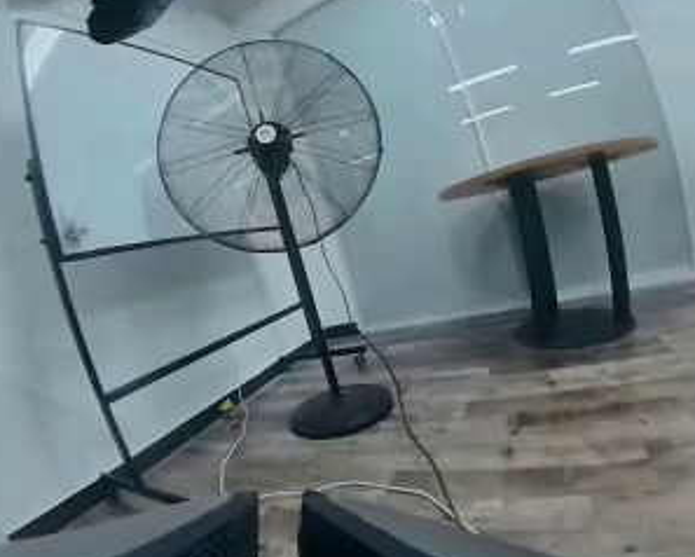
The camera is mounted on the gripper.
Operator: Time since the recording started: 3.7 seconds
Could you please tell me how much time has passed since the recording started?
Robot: 3.7 seconds
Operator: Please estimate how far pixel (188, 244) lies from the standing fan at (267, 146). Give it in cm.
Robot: 77.7 centimeters
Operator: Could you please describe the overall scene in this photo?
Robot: The photo shows an indoor room with wood-look flooring and pale, glossy walls, seen at a tilt. A black pedestal fan stands in front of a dark-framed board on a stand, and a table with a wooden top and dark legs is to the right. Cables run across the floor, and dark gripper parts are visible at the bottom edge.
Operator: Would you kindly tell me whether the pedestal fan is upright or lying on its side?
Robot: It is upright.
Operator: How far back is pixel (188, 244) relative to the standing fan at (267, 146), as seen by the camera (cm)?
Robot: 49.8 centimeters
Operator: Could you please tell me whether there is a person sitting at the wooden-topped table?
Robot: No, nobody is there.
